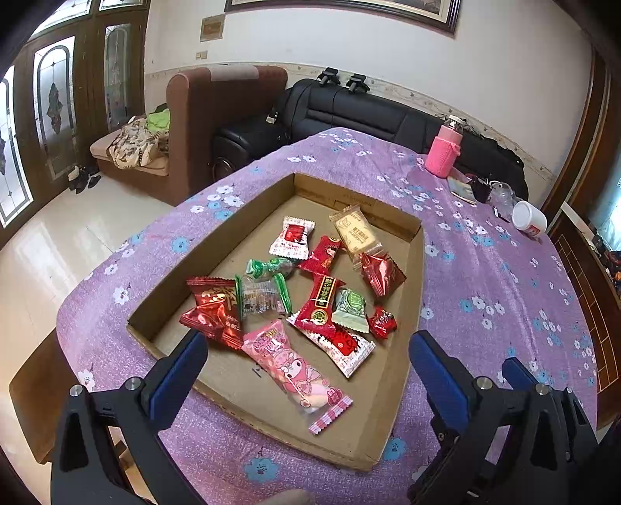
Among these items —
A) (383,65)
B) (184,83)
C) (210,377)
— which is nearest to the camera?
(210,377)

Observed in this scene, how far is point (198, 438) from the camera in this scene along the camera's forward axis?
0.122m

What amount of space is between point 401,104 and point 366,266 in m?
1.623

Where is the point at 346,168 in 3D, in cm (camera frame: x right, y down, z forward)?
(7.8, -19.1, 46.3)

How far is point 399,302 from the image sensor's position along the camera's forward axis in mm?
249

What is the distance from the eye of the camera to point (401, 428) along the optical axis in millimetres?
156

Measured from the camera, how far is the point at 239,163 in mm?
1246

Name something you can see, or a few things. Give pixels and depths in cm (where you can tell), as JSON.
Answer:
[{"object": "shallow brown cardboard tray", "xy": [417, 279], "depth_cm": 24.0}, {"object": "clear green-edged packet", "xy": [261, 297]}, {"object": "long red gold-labelled bar", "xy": [321, 303], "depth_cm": 20.5}, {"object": "long pink cartoon-printed packet", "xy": [295, 368], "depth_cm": 16.2}, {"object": "crinkled red foil pouch", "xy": [211, 310], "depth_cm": 17.5}, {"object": "pale yellow biscuit packet", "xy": [355, 233], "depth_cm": 28.9}]

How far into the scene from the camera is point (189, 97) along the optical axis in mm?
889

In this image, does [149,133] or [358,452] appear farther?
[149,133]

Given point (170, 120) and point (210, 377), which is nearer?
point (210, 377)

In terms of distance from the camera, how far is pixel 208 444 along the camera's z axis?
0.397ft

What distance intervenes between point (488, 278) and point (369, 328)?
0.265 metres

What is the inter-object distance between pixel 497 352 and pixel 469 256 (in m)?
0.177

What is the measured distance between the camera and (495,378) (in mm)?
193

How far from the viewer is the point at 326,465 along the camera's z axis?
12.5 cm

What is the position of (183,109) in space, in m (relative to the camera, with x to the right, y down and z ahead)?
(-0.654, -0.793, 0.937)

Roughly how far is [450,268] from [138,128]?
245.0 centimetres
